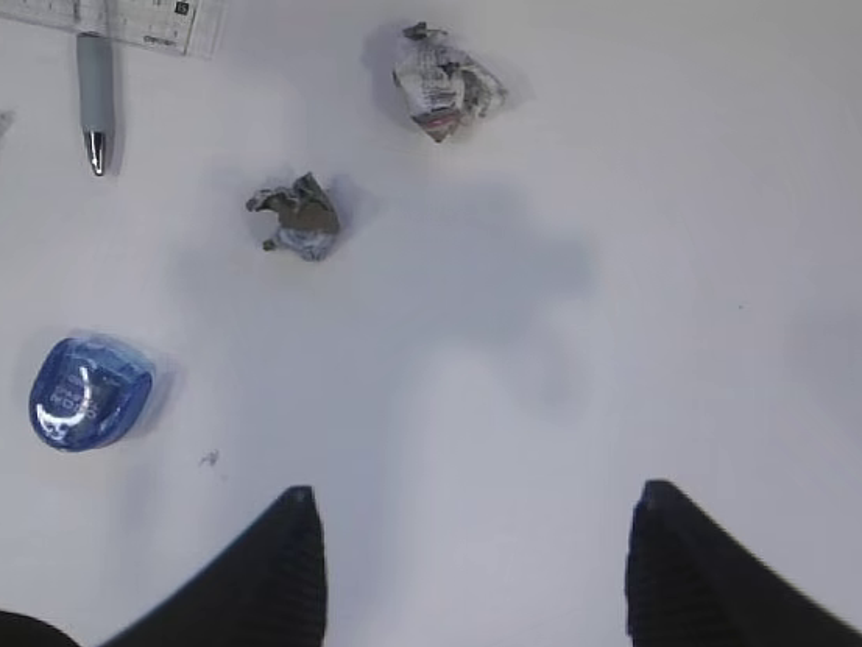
does the tool need to go right to center on the blue pencil sharpener

No.

what is distance of the blue pencil sharpener to the camera
Report lengths in mm. Number only.

291

